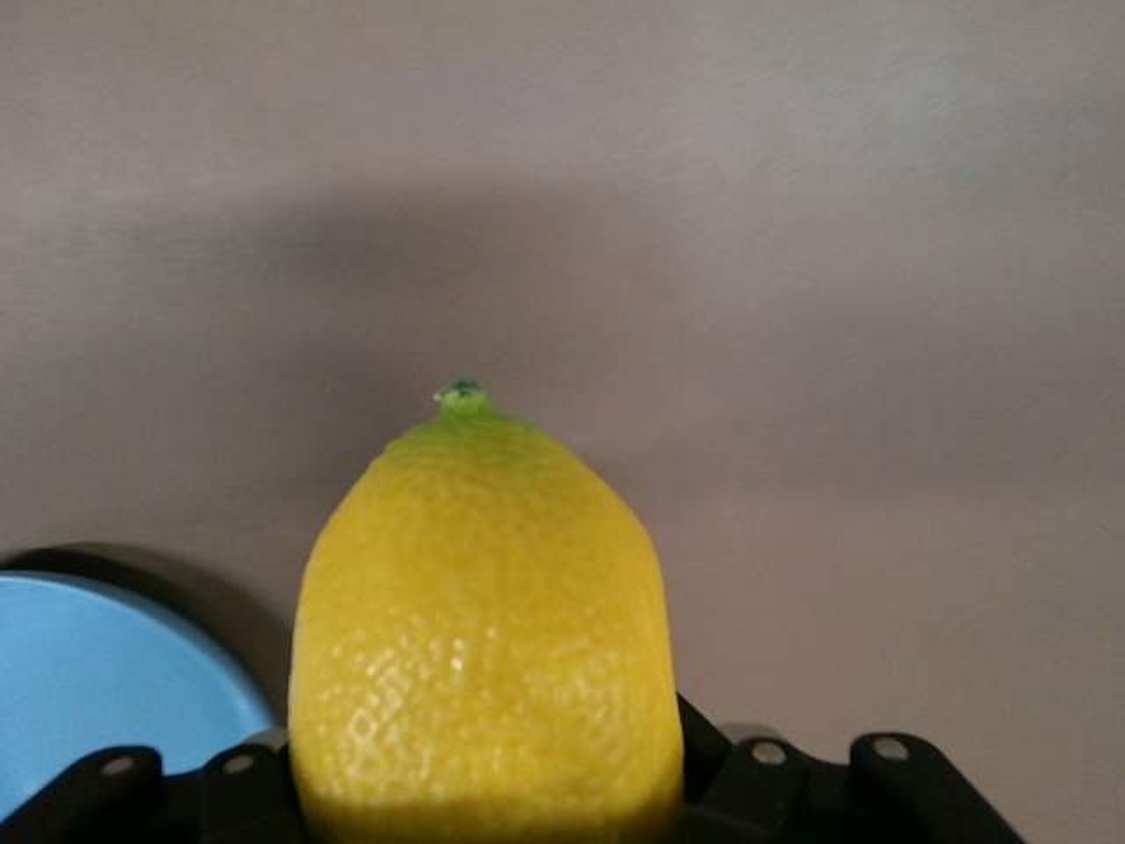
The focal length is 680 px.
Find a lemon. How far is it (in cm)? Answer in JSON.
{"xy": [482, 686], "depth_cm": 8.0}
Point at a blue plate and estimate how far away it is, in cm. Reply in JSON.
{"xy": [102, 669], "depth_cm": 29.3}
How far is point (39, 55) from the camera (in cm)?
22.5
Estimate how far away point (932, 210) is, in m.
0.233
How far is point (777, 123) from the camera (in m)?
0.225
